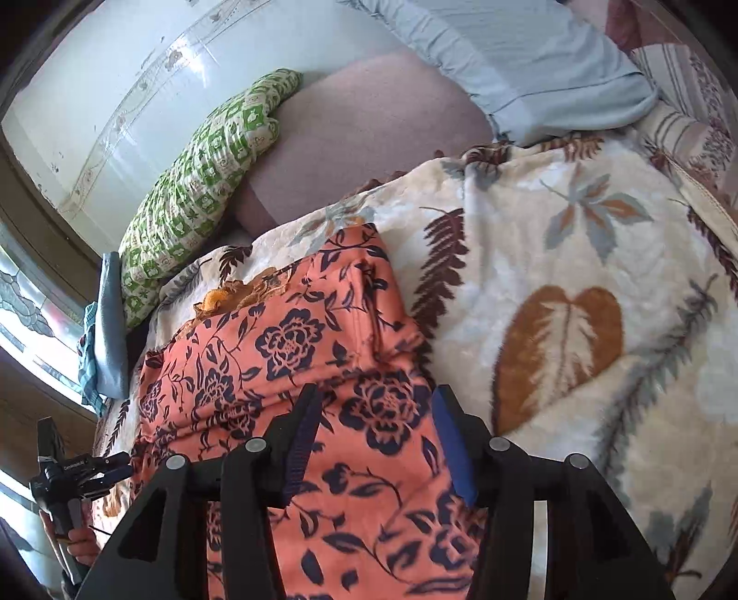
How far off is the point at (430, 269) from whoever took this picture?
30.2 cm

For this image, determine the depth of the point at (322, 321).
27.7 cm

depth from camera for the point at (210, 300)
37.1 cm

